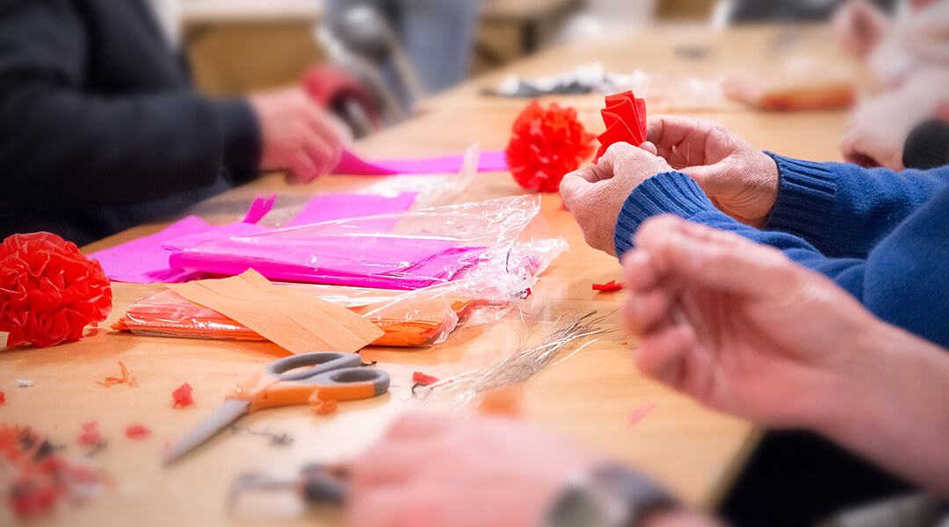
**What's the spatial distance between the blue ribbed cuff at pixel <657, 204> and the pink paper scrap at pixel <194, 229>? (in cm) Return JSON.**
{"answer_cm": 51}

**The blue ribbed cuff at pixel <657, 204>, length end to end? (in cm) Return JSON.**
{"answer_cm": 8}

